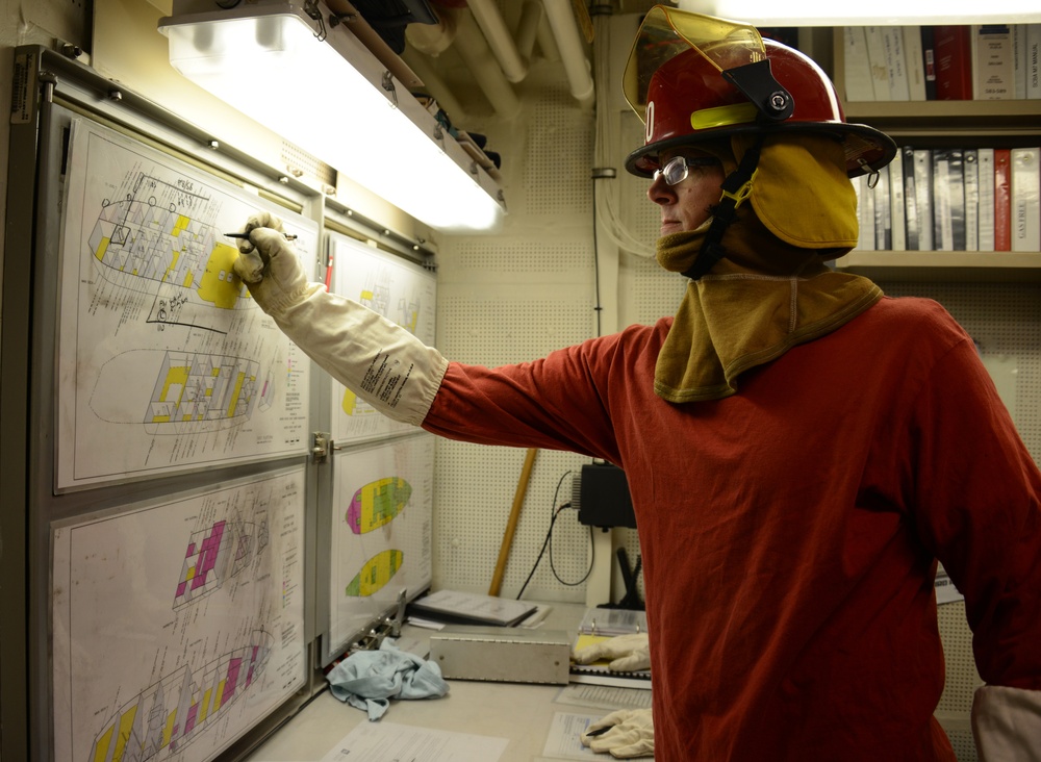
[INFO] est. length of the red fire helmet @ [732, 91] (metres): 0.4
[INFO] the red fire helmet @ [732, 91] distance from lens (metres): 1.2
